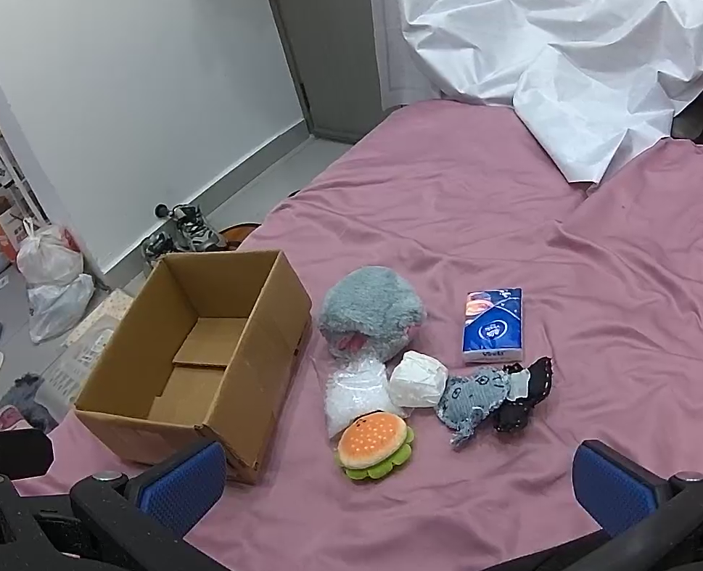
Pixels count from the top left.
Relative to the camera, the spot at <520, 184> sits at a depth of twenty-five inches.
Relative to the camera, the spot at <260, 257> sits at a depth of twenty inches.
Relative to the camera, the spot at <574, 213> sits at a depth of twenty-two inches.
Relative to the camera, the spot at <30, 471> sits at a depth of seven inches.
